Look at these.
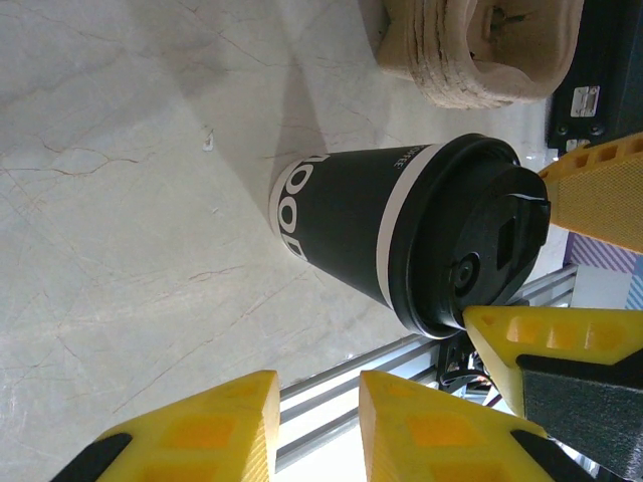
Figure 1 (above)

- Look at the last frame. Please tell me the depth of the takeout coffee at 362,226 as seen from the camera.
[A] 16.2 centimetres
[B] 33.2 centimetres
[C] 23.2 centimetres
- [A] 16.2 centimetres
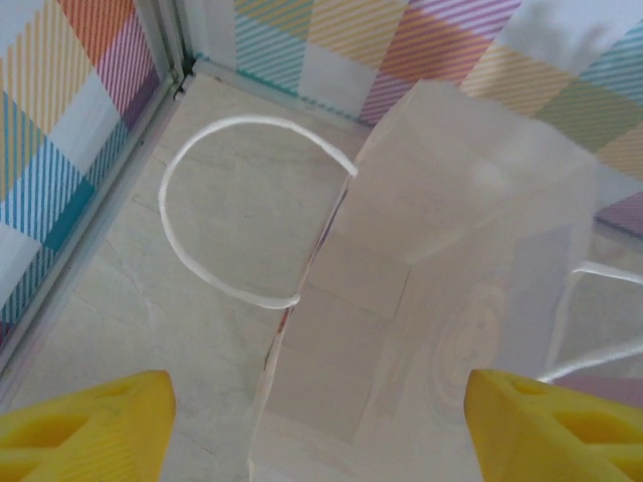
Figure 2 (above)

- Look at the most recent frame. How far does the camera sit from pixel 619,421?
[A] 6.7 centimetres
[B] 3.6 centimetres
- [A] 6.7 centimetres
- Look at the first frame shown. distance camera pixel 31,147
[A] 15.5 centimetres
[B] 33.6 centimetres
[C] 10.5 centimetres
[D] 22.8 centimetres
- [A] 15.5 centimetres
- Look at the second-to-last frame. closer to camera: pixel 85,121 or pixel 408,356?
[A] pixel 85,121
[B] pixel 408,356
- [A] pixel 85,121
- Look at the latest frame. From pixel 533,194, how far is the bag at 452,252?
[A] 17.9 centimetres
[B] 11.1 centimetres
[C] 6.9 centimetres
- [B] 11.1 centimetres
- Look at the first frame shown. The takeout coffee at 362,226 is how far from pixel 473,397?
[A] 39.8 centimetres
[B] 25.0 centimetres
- [A] 39.8 centimetres
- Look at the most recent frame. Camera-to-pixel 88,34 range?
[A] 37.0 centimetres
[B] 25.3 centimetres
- [A] 37.0 centimetres
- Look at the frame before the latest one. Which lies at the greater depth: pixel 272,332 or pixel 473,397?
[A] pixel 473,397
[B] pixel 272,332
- [A] pixel 473,397
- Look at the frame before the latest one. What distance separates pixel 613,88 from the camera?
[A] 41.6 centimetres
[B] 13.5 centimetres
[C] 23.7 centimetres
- [A] 41.6 centimetres
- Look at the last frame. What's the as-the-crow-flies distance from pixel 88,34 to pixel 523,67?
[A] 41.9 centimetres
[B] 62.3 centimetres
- [A] 41.9 centimetres
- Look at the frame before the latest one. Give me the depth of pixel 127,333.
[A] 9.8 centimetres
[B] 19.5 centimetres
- [B] 19.5 centimetres
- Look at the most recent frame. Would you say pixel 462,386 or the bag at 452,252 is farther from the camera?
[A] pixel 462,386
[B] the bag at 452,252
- [B] the bag at 452,252
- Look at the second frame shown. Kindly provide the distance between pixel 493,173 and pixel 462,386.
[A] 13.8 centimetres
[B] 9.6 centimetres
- [A] 13.8 centimetres
